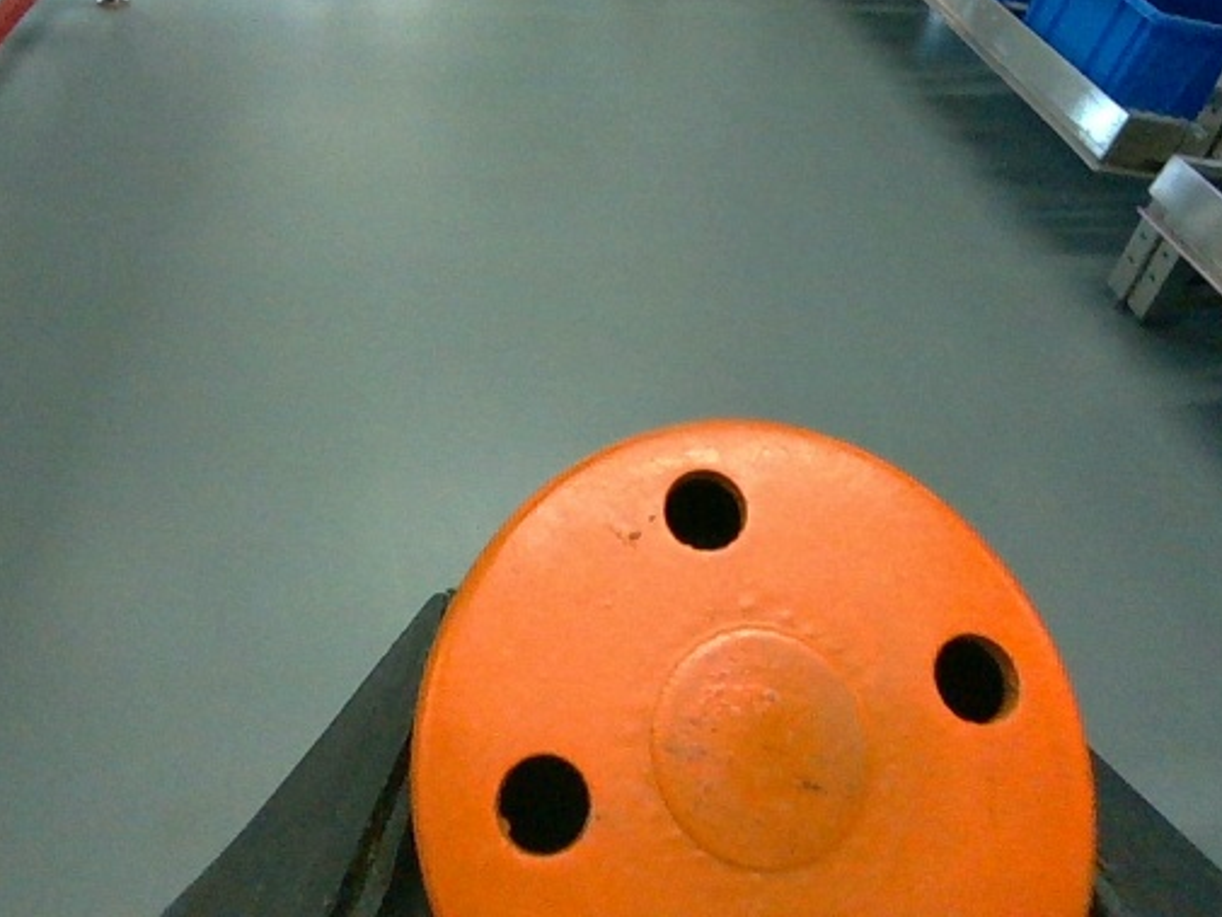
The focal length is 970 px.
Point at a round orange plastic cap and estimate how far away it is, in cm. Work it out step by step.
Position in the image: (739, 676)
Edges: (429, 668), (1063, 668)
Apparent size = 1063 − 429 = 634 px
Physical size ≈ 4.5 cm
Distance from the camera = focal length × physical size / apparent size = 970 × 4.5 / 634 = 6.9 cm
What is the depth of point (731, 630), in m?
0.07
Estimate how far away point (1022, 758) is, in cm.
6.5
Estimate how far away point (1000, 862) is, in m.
0.06
